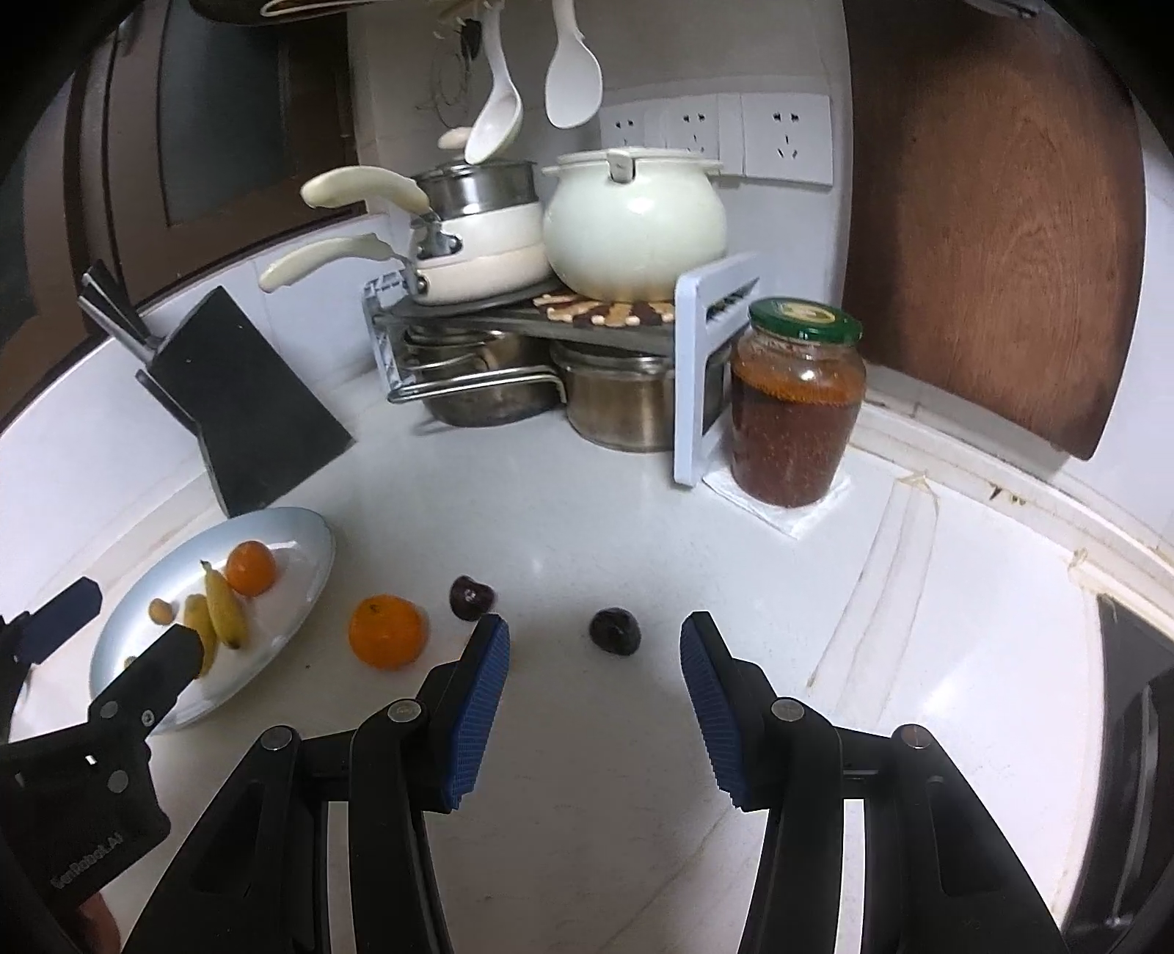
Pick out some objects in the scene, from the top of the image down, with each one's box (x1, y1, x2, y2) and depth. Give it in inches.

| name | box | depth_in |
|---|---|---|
| pot rack | [362, 253, 765, 487] | 10.6 |
| black knife block | [136, 287, 352, 517] | 14.2 |
| glass jar | [731, 298, 866, 507] | 10.4 |
| stainless steel pot | [389, 327, 565, 427] | 16.1 |
| stainless steel pot | [551, 342, 730, 452] | 14.8 |
| orange fruit | [224, 540, 277, 597] | 10.9 |
| yellow banana | [201, 561, 247, 649] | 9.5 |
| orange fruit | [348, 594, 427, 669] | 9.2 |

